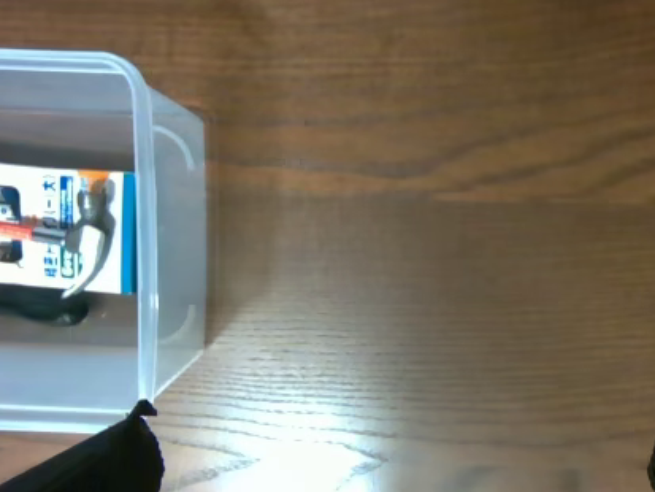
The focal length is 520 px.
Check: the stubby yellow-and-black screwdriver at (37, 305) lies to the left of the end effector? yep
In gripper-forward terms, how far away is the stubby yellow-and-black screwdriver at (37, 305) from the tips? (in inches) Leave out the unit. 8.7
